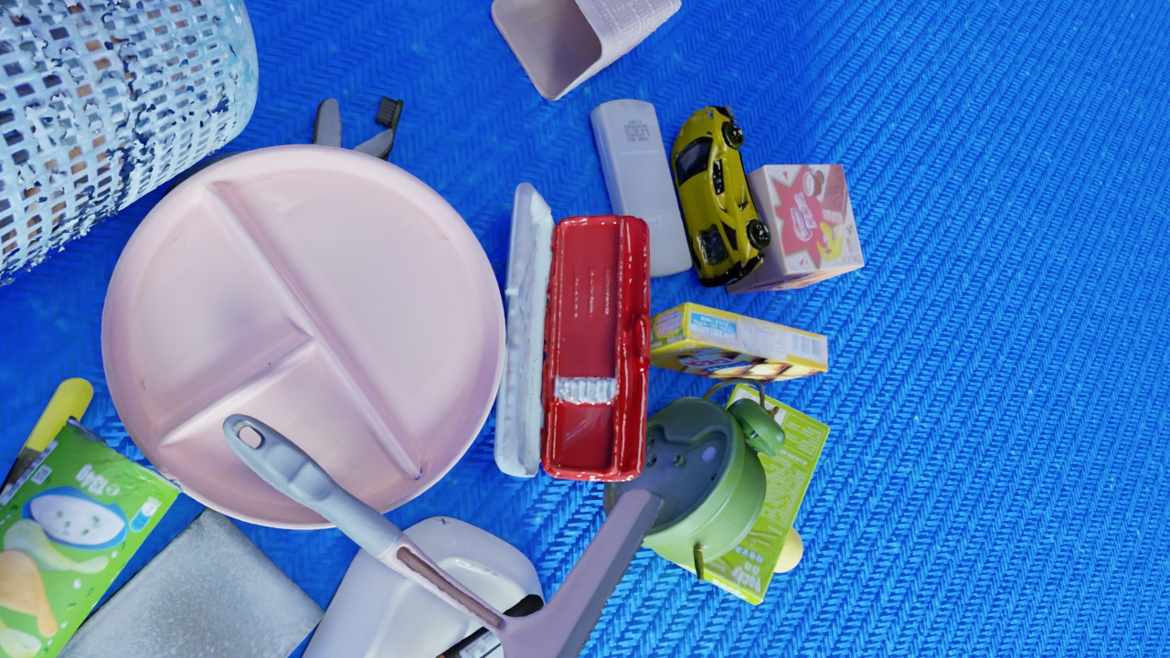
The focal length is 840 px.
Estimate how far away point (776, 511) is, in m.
0.651
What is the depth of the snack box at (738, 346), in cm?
66.2
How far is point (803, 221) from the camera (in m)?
0.688
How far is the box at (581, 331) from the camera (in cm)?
58.8
